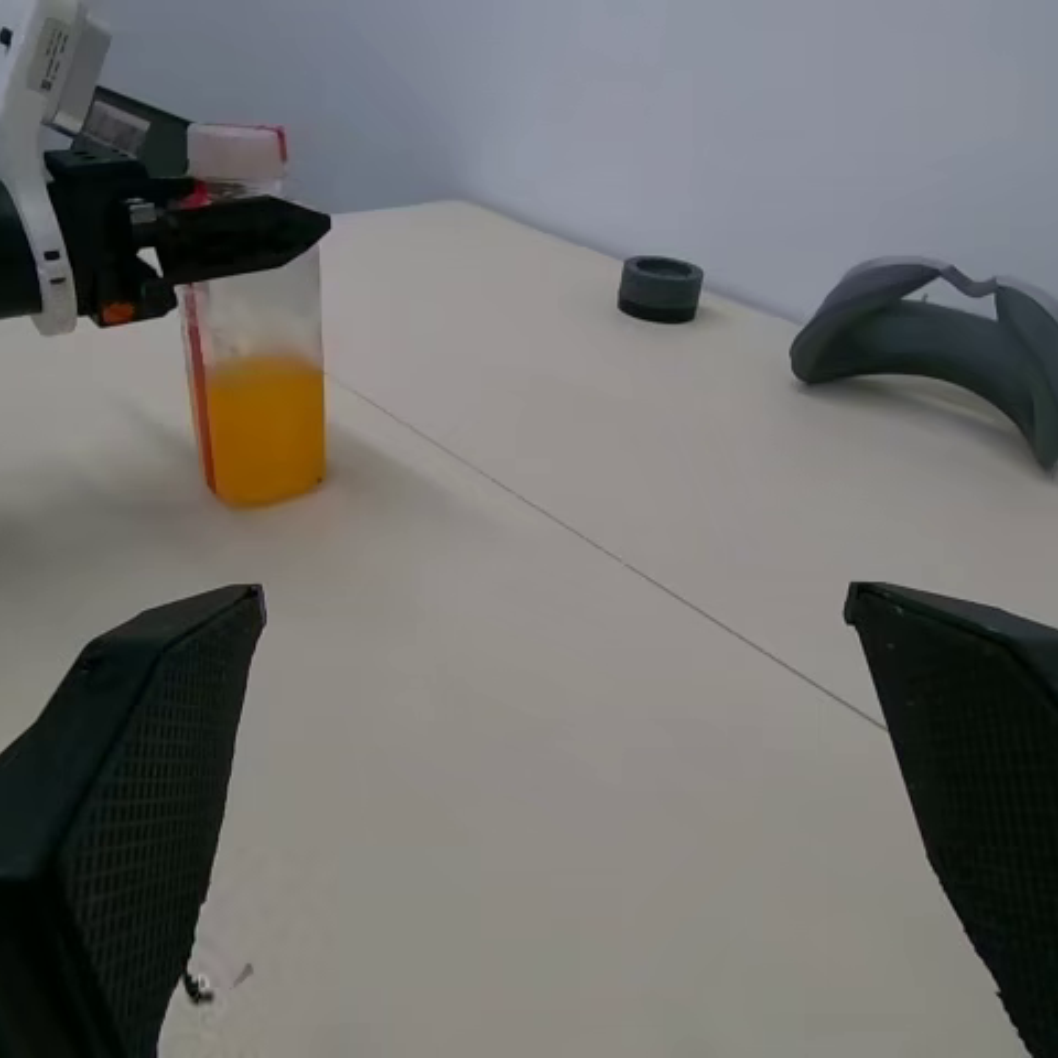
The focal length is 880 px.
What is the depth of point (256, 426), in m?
0.39
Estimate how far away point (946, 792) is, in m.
0.08
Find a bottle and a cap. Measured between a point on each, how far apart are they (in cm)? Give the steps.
Bottle: pixel (252, 329), depth ≈ 35.9 cm
Cap: pixel (660, 292), depth ≈ 66.1 cm
Difference in the image plane ≈ 25.5 cm
Depth difference = 66.1 - 35.9 = 30.2 cm
Total distance = √(difference in the image plane² + depth difference²) = √(25.5² + 30.2²) = 39.5 cm
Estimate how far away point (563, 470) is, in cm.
45.9
